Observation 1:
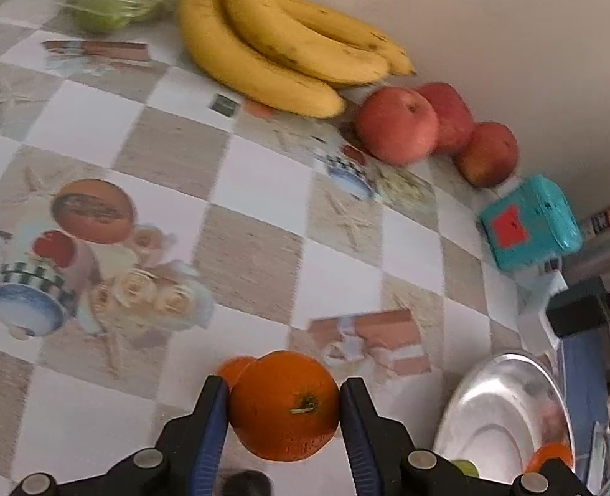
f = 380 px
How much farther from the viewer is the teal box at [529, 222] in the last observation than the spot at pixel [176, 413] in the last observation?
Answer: 15.8 centimetres.
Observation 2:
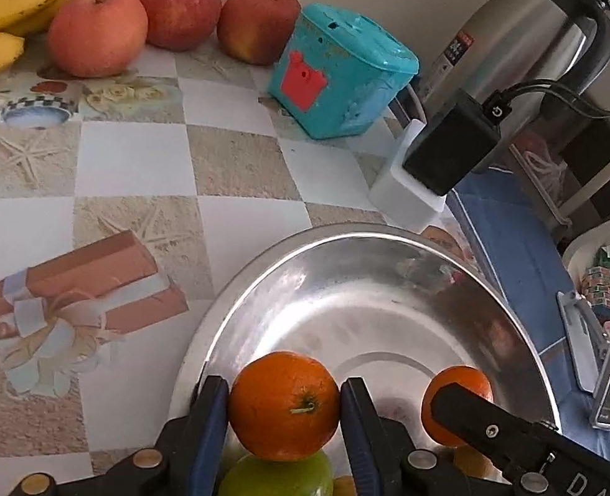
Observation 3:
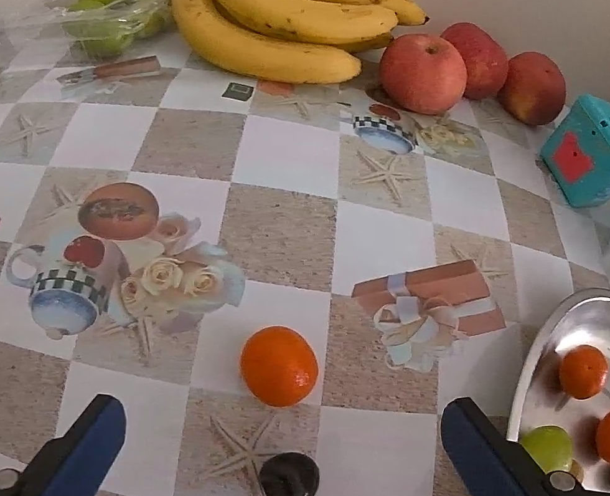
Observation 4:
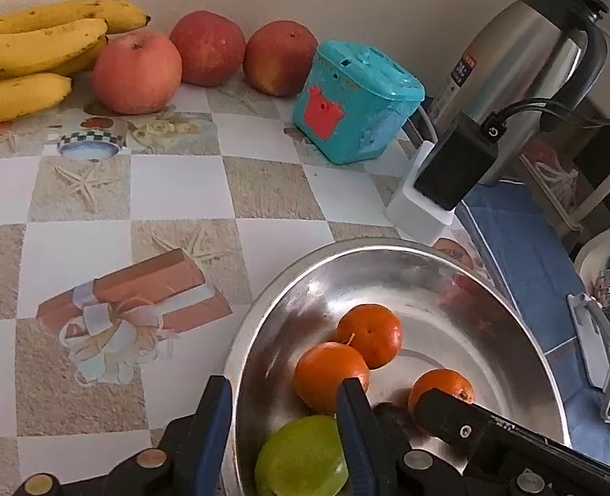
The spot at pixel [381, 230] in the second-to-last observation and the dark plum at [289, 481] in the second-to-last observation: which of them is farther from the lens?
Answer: The spot at pixel [381, 230] in the second-to-last observation.
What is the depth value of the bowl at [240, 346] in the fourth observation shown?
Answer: 16.0 centimetres.
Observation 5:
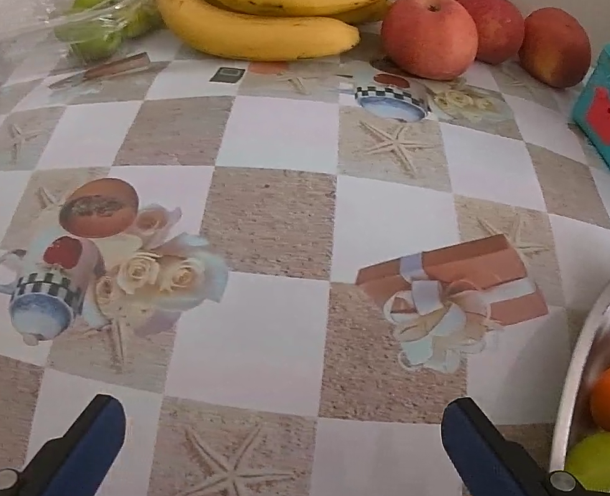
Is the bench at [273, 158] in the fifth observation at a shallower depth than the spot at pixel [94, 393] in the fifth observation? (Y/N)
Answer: N.
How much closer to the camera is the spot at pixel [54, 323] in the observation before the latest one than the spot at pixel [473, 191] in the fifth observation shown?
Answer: 4.6 centimetres.
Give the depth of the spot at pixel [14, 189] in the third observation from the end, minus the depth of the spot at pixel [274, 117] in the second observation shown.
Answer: -7.3 centimetres.
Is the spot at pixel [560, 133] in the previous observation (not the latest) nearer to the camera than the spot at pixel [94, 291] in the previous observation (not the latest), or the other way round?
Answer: The spot at pixel [94, 291] in the previous observation (not the latest).
